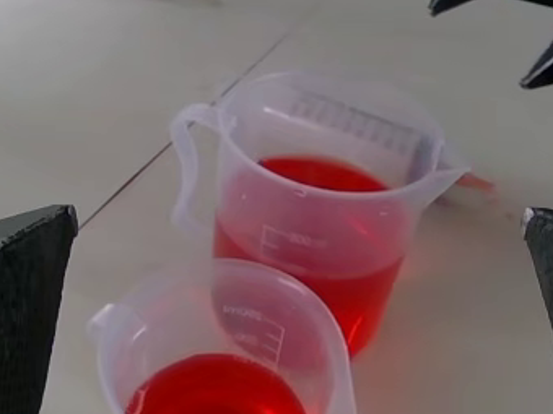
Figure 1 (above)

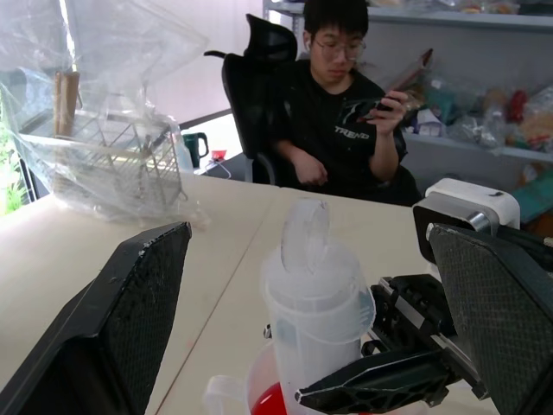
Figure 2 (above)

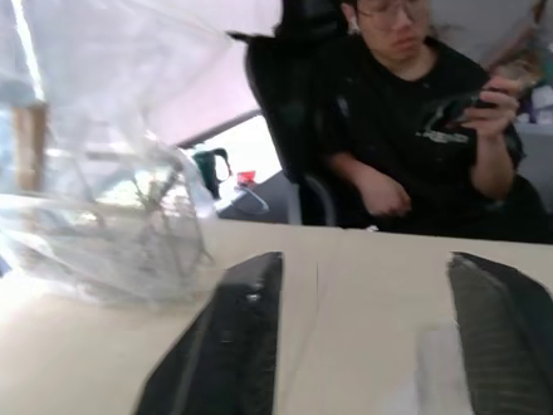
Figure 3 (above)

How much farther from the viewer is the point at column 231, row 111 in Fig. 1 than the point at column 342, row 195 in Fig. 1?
4.8 cm

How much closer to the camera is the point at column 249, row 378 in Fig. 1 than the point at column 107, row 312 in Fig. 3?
29.3 cm

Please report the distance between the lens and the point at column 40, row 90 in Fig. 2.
41.0 cm

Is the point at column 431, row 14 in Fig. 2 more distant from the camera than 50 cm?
Yes

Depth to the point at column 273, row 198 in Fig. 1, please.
24.1 cm

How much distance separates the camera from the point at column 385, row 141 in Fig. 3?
101.7 cm

